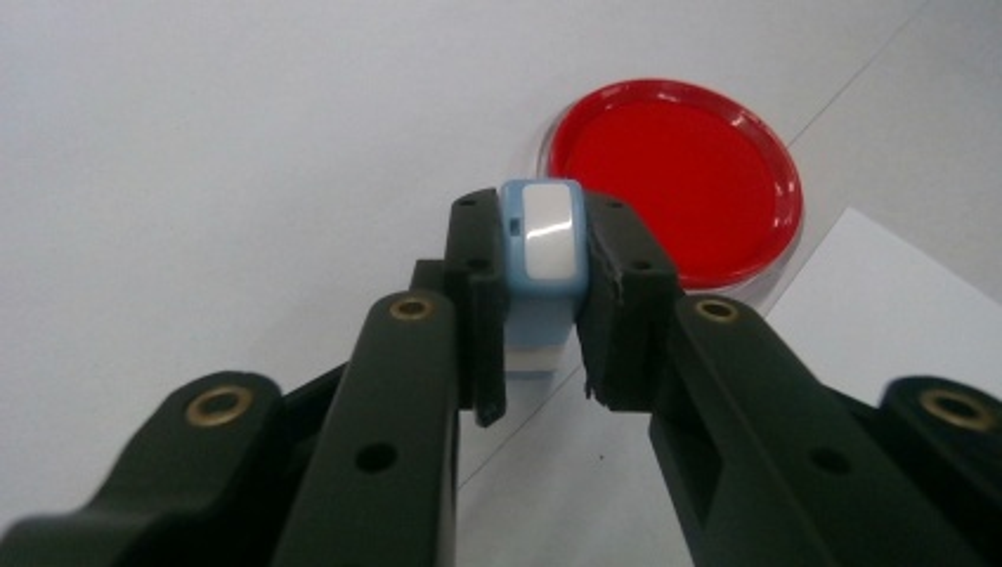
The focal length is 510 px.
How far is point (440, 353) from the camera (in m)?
0.068
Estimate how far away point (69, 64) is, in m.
0.176
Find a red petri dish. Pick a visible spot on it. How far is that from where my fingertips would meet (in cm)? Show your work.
Where the fingertips would meet: at (523, 261), depth: about 10.8 cm
Red petri dish: at (658, 142), depth: about 15.9 cm
Ahead = object depth - fingertip depth = 15.9 - 10.8 = 5.1 cm
Right of the fingertips: about 4.4 cm
Down from the fingertips: about -3.9 cm
Total distance = sqrt(ahead^2 + right^2 + down^2) = sqrt(5.1^2 + 4.4^2 + (-3.9)^2) = 7.8 cm
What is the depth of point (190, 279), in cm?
14.3
